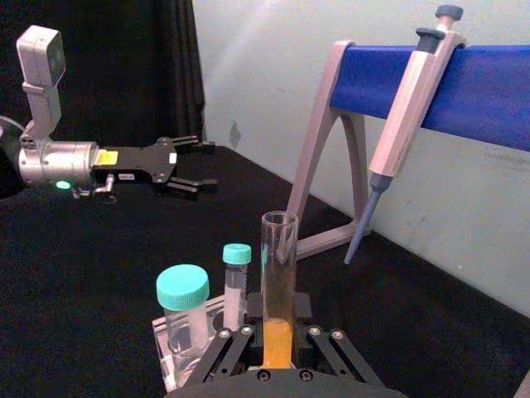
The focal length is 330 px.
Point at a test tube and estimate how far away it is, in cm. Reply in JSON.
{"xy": [278, 242], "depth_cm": 13.7}
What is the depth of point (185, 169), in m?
0.761
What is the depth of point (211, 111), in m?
0.970
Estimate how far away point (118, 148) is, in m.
0.411
